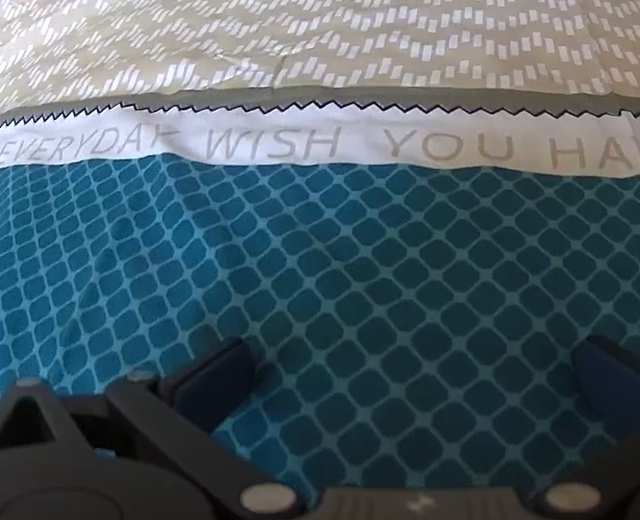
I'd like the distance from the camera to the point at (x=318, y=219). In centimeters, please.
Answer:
Roughly 18.3 centimeters from the viewpoint.
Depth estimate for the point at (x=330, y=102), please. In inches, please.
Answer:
It's 9.0 inches away.
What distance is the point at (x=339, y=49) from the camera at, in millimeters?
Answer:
About 263 millimeters.
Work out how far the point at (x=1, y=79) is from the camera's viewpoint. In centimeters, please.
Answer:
Depth: 34.3 centimeters.
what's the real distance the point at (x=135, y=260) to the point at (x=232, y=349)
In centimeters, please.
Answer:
My estimate is 7.5 centimeters.
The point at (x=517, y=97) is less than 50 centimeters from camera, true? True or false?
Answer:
True.
